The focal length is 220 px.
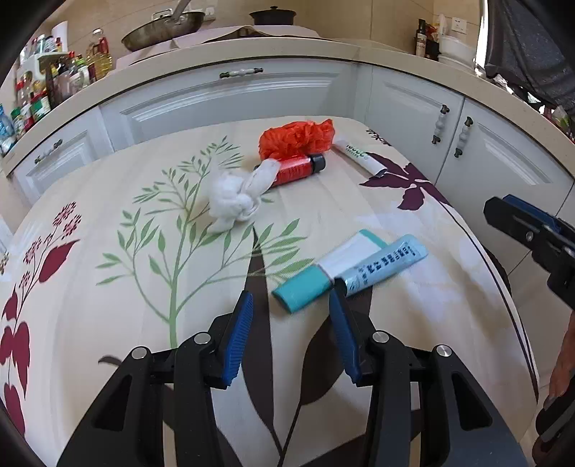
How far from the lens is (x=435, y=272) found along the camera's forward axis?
0.140m

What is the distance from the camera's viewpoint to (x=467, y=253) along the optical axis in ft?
0.495

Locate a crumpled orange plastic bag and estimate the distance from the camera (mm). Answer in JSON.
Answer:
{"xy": [296, 138], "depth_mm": 200}

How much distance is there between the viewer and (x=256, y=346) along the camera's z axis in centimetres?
11.0

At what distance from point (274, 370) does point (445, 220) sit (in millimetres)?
199

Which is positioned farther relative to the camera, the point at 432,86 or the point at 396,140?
the point at 396,140

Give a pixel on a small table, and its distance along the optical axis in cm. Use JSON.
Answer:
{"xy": [107, 223], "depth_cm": 17.5}

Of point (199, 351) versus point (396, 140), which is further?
point (396, 140)

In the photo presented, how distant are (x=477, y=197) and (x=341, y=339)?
1.931 ft

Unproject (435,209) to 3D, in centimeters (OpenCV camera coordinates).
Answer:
(14.6, -3.2, 18.8)

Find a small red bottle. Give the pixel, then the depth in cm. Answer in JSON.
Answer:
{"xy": [298, 168], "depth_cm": 19.9}

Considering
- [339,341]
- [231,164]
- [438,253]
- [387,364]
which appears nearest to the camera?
[387,364]

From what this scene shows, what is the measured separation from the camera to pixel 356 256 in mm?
141

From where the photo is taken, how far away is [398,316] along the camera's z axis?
0.120 meters

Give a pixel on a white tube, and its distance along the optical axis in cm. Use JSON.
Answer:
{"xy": [359, 156], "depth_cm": 23.0}

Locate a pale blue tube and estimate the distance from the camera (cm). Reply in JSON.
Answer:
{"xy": [386, 264], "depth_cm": 13.1}

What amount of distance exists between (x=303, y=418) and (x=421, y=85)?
28.02 inches

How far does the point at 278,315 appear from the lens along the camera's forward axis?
12.3cm

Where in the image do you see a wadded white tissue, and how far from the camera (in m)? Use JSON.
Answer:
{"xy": [234, 199], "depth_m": 0.149}

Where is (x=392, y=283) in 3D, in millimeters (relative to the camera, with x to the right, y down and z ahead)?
(68, 29, 136)

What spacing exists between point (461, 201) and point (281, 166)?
0.555 m

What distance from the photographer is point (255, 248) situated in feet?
0.511

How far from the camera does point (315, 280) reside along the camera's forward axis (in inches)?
4.93
